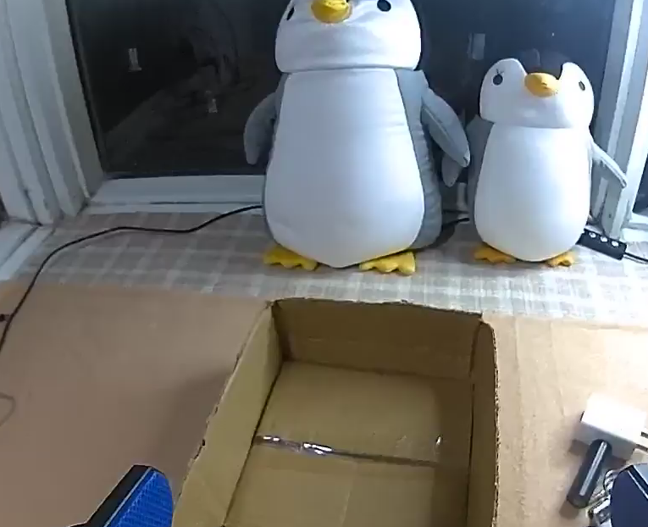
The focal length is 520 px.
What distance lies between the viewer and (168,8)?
538mm

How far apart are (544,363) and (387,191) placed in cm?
20.3

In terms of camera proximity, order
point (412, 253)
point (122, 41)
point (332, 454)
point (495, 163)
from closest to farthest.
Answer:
point (332, 454)
point (495, 163)
point (412, 253)
point (122, 41)

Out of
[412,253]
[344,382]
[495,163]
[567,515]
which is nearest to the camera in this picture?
[567,515]

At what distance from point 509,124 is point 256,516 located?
381 mm

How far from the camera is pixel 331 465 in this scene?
33.3cm

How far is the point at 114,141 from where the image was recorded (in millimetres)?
666

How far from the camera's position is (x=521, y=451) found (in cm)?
33.0

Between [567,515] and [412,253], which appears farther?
[412,253]

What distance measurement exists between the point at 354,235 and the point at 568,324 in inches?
8.34

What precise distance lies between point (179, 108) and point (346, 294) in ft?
1.086

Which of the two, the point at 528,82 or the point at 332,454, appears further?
the point at 528,82

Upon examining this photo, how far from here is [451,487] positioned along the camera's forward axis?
31.0 centimetres

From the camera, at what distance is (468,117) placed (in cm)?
54.1

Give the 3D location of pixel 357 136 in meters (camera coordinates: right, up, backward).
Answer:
(0.028, 0.110, -0.443)

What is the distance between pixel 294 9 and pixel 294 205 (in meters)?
0.182

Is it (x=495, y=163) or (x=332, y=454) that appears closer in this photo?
(x=332, y=454)

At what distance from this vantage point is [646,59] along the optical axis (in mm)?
411

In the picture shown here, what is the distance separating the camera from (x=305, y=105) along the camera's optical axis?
0.447 metres

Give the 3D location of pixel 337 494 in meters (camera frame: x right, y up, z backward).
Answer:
(0.006, -0.148, -0.314)

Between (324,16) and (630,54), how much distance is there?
0.301m

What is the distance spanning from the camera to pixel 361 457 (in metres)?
0.335

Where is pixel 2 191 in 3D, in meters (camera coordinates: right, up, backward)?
(-0.436, 0.106, -0.606)
